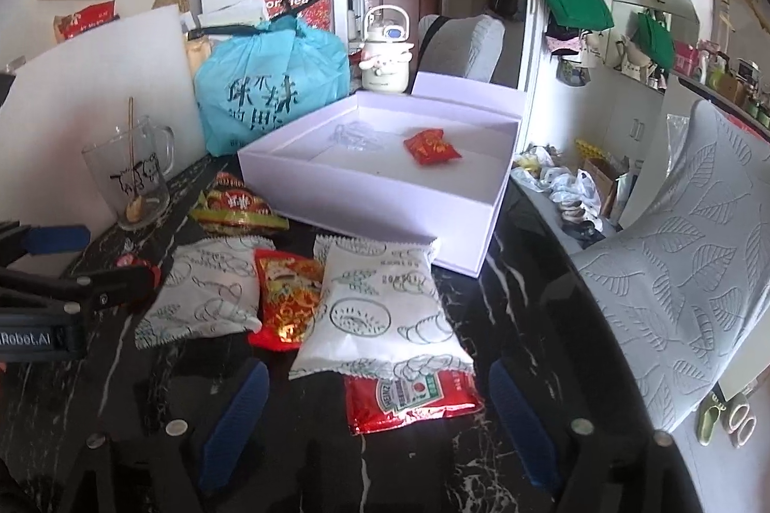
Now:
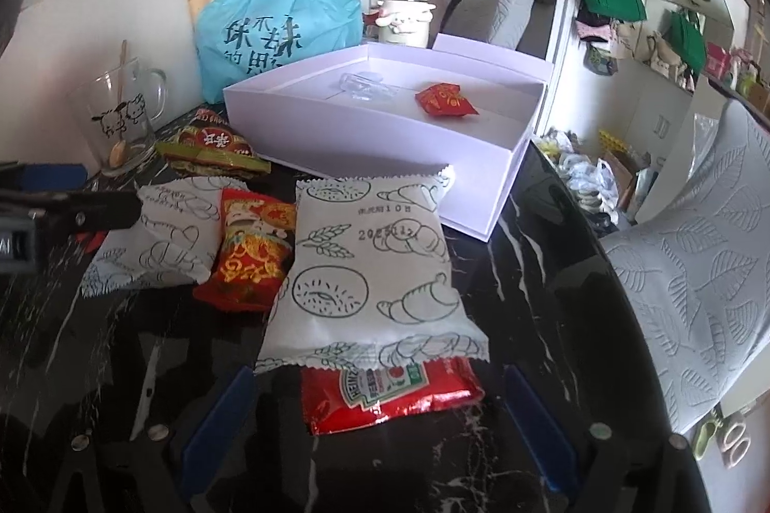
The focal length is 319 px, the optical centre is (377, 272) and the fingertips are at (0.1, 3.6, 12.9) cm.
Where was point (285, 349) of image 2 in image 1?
[320, 360]
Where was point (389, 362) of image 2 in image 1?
[401, 374]
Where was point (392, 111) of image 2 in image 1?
[388, 171]
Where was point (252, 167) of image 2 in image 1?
[273, 225]
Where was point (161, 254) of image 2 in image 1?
[215, 309]
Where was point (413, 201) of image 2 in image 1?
[419, 260]
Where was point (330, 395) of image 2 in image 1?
[368, 403]
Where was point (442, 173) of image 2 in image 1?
[433, 244]
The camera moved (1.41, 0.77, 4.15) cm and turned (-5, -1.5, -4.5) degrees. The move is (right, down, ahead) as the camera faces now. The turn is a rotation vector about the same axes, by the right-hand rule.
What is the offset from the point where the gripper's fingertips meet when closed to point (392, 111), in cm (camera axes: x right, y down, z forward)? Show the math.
In image 1: (388, 171)
Lens distortion: too large to triangulate
Depth ≈ 29.0 cm
Right of the camera ≈ 1.5 cm
Down from the camera ≈ -16.1 cm
From the fingertips = (right, down, depth) - fingertips = (1.5, -16.1, 29.0) - (0.1, 3.6, 12.9) = (1.4, -19.7, 16.1) cm
Is that point where the fingertips would close? no
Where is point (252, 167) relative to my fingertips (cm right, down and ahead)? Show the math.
In image 1: (273, 225)
Lens distortion: too large to triangulate
Depth ≈ 20.4 cm
Right of the camera ≈ -8.8 cm
Down from the camera ≈ -7.4 cm
From the fingertips = (right, down, depth) - fingertips = (-8.8, -7.4, 20.4) - (0.1, 3.6, 12.9) = (-8.9, -11.0, 7.5) cm
Is that point where the fingertips would close? no
